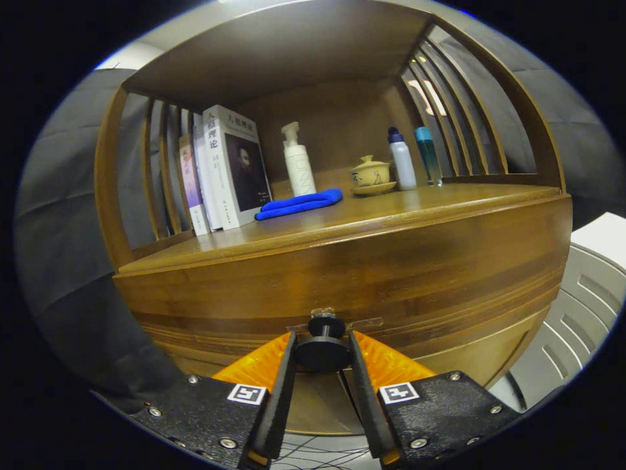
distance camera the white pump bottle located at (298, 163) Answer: Approx. 53.6 cm.
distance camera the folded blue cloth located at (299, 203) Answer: Approx. 48.1 cm.
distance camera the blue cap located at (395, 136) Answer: Approx. 46.2 cm.
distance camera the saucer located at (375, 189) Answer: Approx. 47.7 cm.
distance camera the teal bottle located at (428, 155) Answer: Approx. 45.6 cm.
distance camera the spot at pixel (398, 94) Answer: Approx. 48.5 cm.
